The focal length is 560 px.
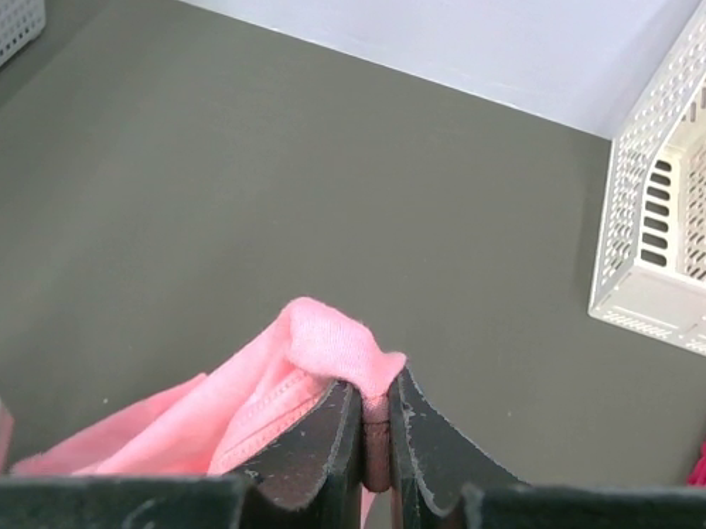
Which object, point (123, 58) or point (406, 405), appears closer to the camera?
point (406, 405)

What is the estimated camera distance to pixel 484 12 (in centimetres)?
58.6

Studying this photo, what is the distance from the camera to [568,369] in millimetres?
472

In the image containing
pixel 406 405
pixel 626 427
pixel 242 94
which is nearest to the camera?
pixel 406 405

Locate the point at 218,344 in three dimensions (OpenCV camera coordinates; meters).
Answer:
(-0.110, 0.066, 0.461)

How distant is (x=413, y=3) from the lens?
607 millimetres

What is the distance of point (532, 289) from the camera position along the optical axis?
0.517 m

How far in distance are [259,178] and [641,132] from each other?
393 millimetres

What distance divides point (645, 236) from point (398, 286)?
10.93 inches

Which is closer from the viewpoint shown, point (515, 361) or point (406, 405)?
point (406, 405)

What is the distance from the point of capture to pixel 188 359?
45.2cm

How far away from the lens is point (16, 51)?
623mm

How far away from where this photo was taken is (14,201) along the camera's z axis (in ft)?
1.719

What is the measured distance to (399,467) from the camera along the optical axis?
78 mm

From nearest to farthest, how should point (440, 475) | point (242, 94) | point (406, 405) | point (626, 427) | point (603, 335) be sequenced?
point (440, 475), point (406, 405), point (626, 427), point (603, 335), point (242, 94)

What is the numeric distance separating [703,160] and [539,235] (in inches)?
8.11

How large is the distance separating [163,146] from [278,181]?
12.2cm

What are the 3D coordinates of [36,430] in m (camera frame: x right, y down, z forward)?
(-0.232, 0.122, 0.413)

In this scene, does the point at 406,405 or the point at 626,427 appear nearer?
the point at 406,405

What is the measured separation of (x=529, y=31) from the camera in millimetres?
586

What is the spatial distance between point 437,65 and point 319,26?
14.8 cm

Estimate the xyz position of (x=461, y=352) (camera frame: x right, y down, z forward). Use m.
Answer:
(0.095, 0.077, 0.474)

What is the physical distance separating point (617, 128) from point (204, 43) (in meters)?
0.491
